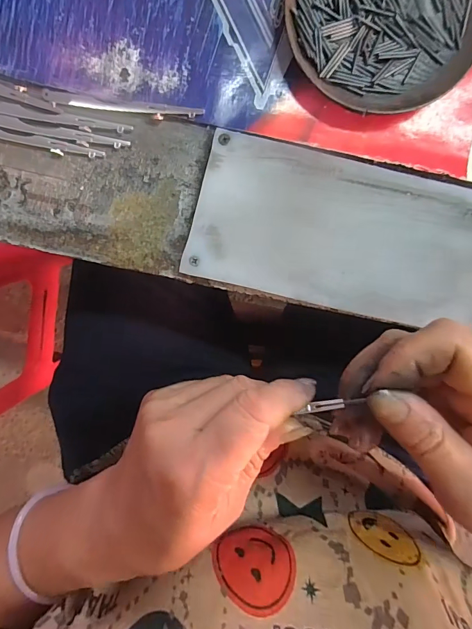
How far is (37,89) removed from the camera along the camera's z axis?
21.3cm

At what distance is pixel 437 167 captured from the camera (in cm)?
24.2

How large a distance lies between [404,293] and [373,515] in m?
0.155

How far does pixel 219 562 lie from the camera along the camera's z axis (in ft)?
0.754

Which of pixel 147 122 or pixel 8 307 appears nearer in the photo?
pixel 147 122

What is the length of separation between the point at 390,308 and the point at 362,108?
0.125 metres

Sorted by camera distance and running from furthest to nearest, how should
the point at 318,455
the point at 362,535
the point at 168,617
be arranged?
the point at 318,455 > the point at 362,535 > the point at 168,617

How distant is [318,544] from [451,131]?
0.269m

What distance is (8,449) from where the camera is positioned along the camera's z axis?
967mm

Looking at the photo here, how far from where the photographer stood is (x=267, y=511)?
29.5cm

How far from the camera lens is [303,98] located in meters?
0.230

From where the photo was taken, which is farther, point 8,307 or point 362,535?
point 8,307

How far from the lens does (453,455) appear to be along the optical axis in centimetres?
17.2

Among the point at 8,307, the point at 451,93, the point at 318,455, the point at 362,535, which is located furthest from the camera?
the point at 8,307

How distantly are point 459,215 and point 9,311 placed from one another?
37.35 inches

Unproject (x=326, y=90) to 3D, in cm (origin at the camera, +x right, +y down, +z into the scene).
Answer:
(5.4, -13.5, 21.7)

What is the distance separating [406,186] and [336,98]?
0.070 m

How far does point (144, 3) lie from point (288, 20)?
91 millimetres

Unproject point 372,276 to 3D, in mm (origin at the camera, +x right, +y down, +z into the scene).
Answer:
(86, -26, 249)

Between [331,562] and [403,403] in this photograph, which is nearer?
[403,403]

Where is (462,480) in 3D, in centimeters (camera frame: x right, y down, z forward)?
(9.1, 6.6, 17.2)

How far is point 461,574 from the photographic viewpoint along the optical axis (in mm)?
266

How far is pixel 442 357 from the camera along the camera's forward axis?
0.536 ft
